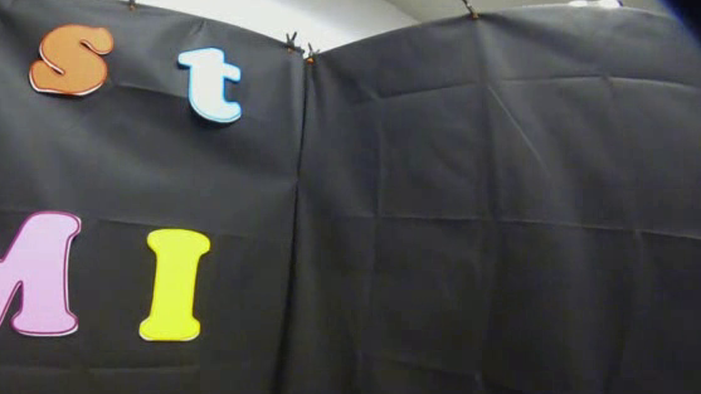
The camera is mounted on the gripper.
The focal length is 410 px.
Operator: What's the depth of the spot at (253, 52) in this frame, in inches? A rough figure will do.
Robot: The camera is 52 in from the spot at (253, 52).
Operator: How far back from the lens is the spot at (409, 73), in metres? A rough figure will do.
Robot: Around 1.18 m.
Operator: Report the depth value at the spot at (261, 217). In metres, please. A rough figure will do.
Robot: Roughly 1.14 m.
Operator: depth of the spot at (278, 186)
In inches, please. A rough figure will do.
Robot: Close to 48 in.
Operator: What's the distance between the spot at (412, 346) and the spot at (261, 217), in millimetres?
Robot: That's roughly 576 mm.
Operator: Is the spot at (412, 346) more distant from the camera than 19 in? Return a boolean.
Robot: true
